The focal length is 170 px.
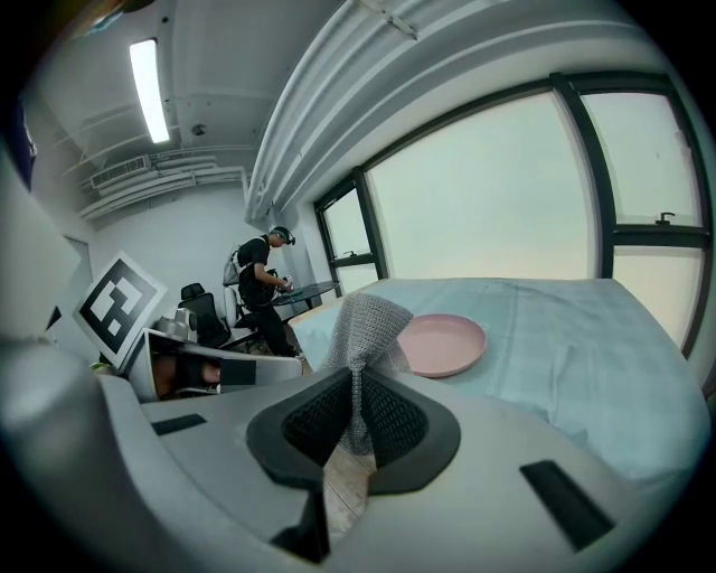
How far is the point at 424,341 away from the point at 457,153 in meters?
1.21

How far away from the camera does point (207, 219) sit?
2081mm

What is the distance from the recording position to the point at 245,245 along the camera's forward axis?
4.706 ft

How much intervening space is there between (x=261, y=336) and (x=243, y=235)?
1.70 meters

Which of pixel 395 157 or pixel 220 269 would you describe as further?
pixel 220 269

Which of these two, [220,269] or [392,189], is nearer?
[392,189]

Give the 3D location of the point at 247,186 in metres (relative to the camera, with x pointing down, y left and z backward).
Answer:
(-1.565, 1.732, -2.175)

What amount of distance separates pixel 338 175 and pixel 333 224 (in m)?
0.67

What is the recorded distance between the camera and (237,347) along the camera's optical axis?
87.04 inches

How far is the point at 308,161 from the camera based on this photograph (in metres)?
1.47

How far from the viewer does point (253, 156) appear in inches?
87.01

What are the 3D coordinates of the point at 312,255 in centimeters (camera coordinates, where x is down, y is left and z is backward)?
(-39.7, 60.1, -221.1)

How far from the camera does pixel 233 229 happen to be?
2.37 meters

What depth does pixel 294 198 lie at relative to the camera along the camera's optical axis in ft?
6.66

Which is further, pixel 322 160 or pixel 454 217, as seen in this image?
pixel 322 160

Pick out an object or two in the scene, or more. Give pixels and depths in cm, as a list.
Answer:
- plate (444, 341): 39.7 cm
- grey knitted cloth (365, 328): 10.6 cm

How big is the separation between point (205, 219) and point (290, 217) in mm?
1460

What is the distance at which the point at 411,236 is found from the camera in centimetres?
136.1
